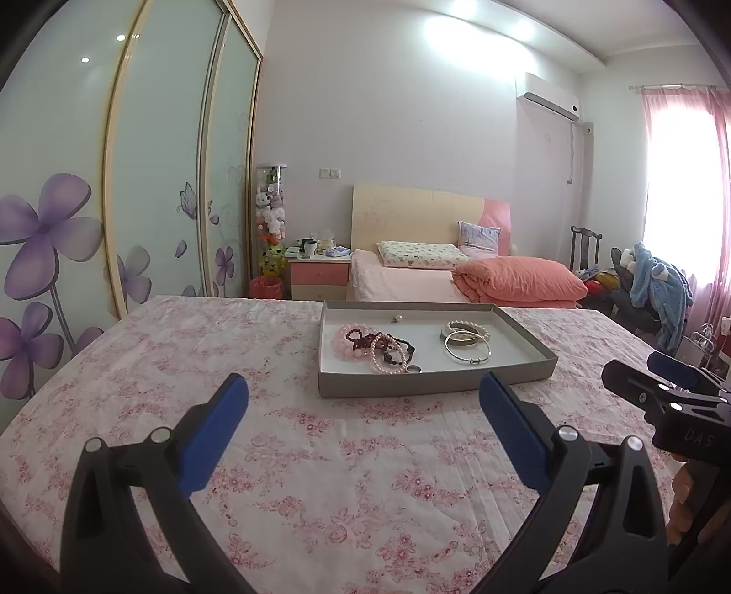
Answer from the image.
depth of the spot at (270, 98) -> 72.4 inches
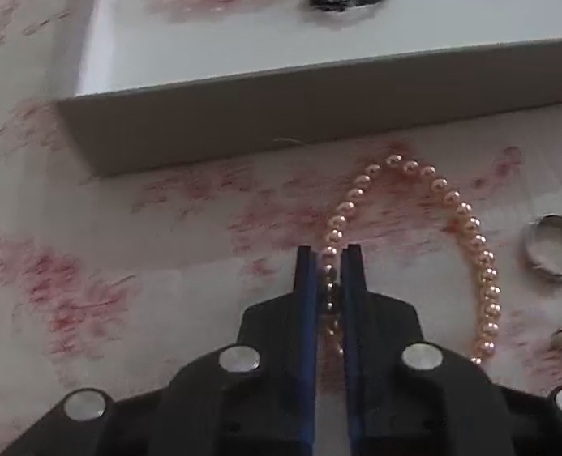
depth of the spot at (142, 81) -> 6.6 inches
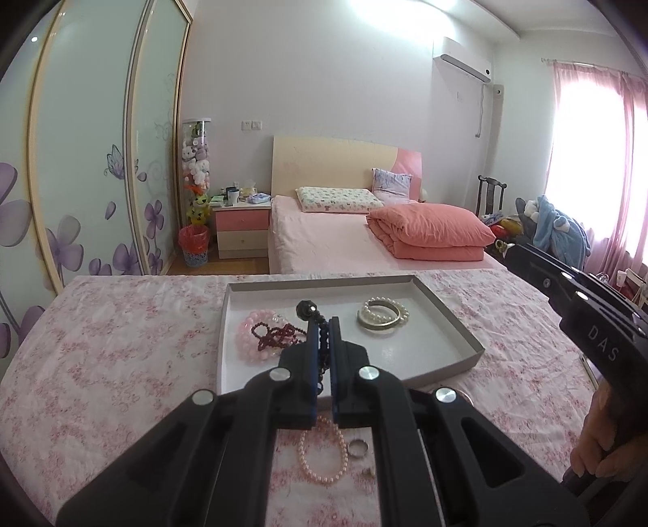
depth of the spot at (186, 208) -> 75.5 inches
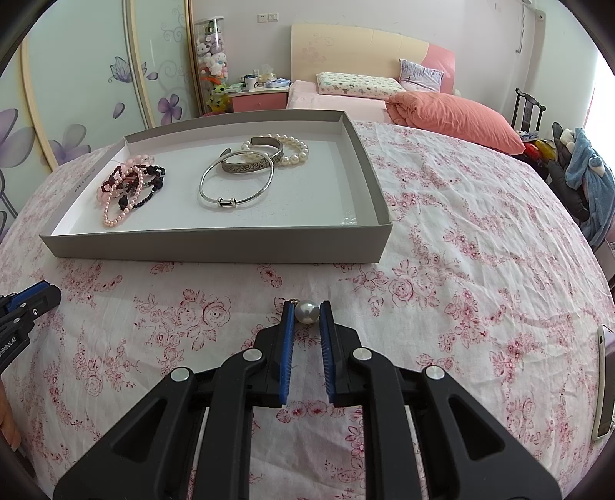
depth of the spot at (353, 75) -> 58.1 inches
